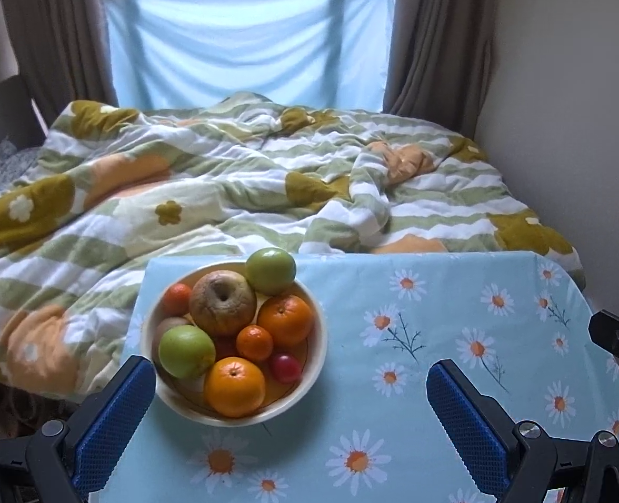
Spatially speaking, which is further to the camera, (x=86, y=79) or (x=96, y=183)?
(x=86, y=79)

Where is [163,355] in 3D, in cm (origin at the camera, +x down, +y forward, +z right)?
(9.2, 25.6, -12.8)

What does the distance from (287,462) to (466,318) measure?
0.942 feet

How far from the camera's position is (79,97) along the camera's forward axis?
1.05 m

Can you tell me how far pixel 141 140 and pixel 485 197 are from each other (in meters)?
1.02

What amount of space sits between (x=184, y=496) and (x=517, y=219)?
0.89 m

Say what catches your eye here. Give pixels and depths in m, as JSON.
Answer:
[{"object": "cream bowl", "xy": [319, 361], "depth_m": 0.305}, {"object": "daisy-print tablecloth", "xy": [401, 419], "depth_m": 0.298}]

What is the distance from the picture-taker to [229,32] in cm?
117.9

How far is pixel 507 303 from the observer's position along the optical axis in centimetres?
41.3

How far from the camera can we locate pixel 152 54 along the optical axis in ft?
3.85

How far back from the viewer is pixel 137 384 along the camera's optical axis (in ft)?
0.29

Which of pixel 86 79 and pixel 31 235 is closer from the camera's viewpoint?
pixel 31 235

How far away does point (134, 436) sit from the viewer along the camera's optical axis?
0.842 ft

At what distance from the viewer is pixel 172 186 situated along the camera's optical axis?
0.76m

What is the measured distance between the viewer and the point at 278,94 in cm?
142.1

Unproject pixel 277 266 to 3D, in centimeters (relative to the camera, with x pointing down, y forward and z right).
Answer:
(1.6, 34.1, -3.3)

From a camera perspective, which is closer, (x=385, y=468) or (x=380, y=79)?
(x=385, y=468)

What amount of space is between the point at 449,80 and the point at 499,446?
1.59m
